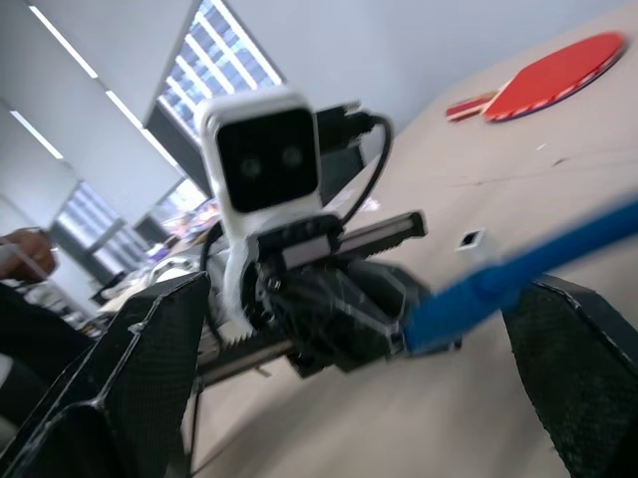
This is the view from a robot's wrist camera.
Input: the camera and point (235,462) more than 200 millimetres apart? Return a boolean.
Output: true
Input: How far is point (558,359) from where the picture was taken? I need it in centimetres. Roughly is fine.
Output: 7 centimetres
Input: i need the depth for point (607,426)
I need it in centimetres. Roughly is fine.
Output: 6 centimetres
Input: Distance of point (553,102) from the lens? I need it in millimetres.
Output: 418 millimetres
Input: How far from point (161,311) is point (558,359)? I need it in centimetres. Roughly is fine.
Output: 7 centimetres
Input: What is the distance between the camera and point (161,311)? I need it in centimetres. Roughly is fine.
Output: 7 centimetres
